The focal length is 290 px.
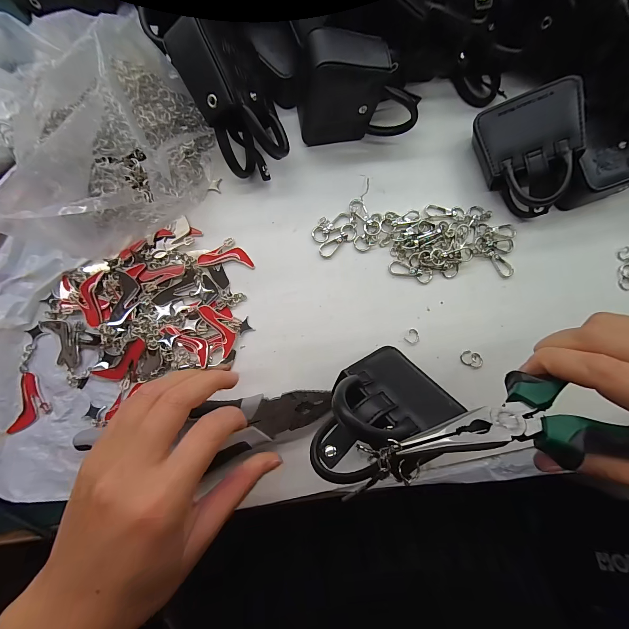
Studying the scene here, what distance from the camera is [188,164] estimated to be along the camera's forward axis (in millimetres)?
257

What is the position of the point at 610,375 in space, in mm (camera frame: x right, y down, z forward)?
(137, 28, 135)

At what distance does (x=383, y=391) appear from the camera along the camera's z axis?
0.620 feet

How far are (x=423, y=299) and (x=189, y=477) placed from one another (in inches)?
8.76

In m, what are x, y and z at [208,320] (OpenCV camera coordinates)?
(-0.088, 0.005, 0.244)

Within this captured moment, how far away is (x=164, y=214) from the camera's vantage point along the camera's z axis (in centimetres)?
25.4

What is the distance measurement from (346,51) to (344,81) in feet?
0.055

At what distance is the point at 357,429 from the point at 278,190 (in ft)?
0.719

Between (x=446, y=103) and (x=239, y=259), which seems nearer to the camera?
(x=239, y=259)

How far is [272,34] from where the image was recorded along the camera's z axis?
259mm

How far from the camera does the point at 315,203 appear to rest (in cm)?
27.2

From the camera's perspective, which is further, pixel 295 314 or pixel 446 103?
pixel 446 103

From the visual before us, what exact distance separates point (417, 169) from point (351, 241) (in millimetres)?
101

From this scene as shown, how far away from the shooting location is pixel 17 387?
230mm

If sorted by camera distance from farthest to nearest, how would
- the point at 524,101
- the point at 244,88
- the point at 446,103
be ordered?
the point at 446,103 > the point at 524,101 > the point at 244,88

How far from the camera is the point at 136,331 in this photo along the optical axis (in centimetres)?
23.7

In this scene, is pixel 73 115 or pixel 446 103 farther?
pixel 446 103

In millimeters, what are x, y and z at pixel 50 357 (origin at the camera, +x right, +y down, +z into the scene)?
(-215, 35, 239)

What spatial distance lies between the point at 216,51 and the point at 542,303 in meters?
0.330

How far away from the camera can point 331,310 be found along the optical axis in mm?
259

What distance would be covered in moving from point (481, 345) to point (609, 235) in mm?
175

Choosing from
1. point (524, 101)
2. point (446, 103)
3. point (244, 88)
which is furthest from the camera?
point (446, 103)

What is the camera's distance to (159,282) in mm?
248
